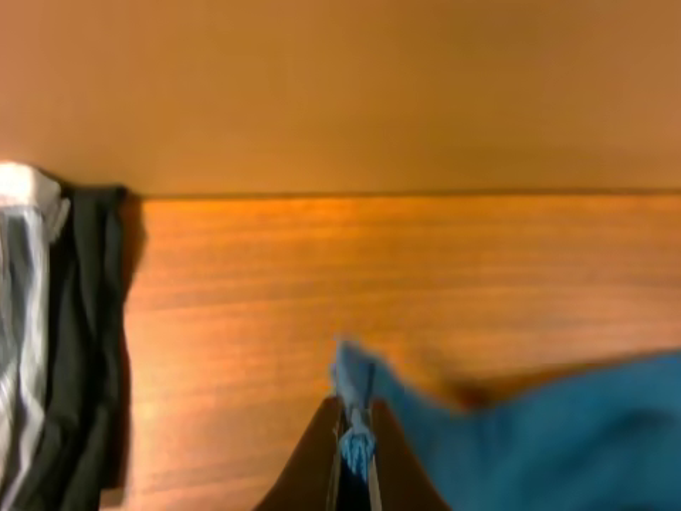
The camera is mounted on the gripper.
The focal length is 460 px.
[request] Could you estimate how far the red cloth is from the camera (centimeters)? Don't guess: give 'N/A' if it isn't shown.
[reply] N/A
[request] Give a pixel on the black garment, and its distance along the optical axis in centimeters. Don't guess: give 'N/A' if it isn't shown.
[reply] [88, 327], 36 cm
